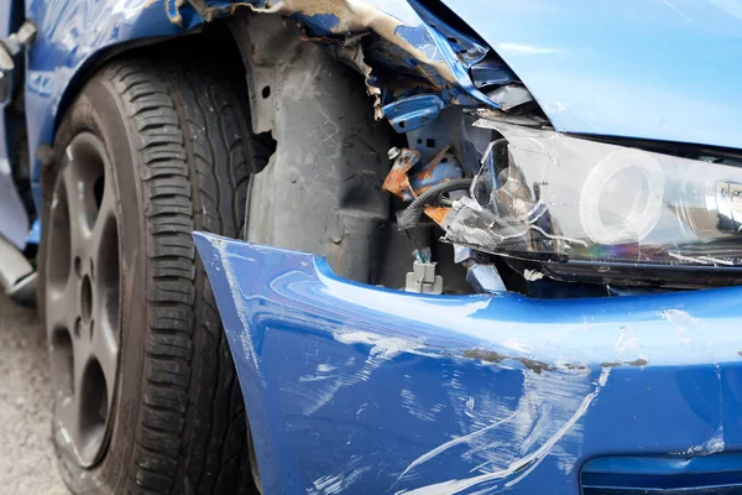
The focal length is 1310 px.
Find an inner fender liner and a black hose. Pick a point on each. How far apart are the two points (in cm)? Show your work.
Inner fender liner: at (314, 151), depth ~ 178.4 cm
Black hose: at (427, 199), depth ~ 163.2 cm
Offset in the image plane ~ 16.3 cm
Depth offset = 178.4 - 163.2 = 15.2 cm
Straight-line distance = sqrt(offset in the image plane**2 + depth offset**2) = sqrt(16.3**2 + 15.2**2) = 22.3 cm
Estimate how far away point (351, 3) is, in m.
1.62
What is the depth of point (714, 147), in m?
1.50
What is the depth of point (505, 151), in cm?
157.0
